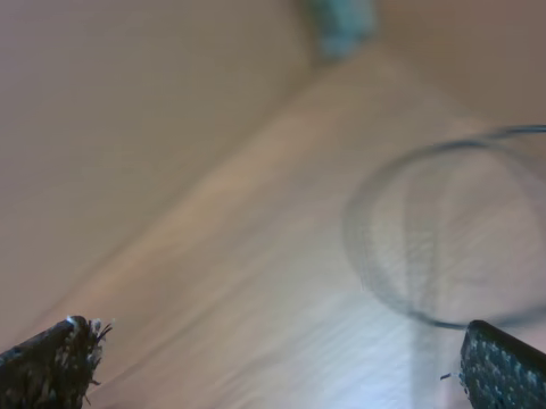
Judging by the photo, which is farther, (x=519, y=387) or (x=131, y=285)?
(x=131, y=285)

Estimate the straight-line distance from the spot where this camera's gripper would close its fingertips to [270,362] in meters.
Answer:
0.321

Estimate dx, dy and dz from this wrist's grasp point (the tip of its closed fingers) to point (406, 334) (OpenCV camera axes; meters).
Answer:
(0.121, 0.087, 0.244)

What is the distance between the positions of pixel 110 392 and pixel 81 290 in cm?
16.0

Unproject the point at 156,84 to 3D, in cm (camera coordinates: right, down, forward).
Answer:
(-12.8, -13.2, 40.8)

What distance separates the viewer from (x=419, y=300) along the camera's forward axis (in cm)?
34.3

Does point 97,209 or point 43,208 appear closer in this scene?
point 43,208

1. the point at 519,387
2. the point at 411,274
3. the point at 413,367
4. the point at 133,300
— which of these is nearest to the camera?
the point at 519,387

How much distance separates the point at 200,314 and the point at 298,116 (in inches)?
10.90

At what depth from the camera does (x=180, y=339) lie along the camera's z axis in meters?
0.448

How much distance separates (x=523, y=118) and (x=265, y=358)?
1.115ft

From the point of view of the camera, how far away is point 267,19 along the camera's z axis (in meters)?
0.422

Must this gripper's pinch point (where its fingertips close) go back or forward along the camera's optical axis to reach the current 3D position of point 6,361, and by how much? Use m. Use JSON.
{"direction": "back", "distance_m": 0.026}

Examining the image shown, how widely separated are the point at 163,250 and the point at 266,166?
0.599 feet

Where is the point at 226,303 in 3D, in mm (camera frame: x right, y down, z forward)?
(-54, 117, 435)

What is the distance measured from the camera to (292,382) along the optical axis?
1.217 ft

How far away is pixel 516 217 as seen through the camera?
328mm

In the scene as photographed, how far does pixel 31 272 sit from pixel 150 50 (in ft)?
1.135

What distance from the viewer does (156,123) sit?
44.2 centimetres

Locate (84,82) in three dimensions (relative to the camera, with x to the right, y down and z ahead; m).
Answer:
(-0.186, -0.121, 0.368)

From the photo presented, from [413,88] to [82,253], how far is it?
1.613 ft

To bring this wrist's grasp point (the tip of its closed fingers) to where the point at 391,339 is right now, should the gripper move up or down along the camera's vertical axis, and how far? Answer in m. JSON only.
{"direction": "down", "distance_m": 0.092}

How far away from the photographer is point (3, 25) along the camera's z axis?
30.4 centimetres

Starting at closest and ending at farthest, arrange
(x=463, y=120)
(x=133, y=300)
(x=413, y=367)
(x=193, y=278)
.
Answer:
(x=413, y=367)
(x=463, y=120)
(x=193, y=278)
(x=133, y=300)

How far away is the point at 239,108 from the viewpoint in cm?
48.9

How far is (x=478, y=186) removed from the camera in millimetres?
352

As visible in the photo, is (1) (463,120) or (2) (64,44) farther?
(1) (463,120)
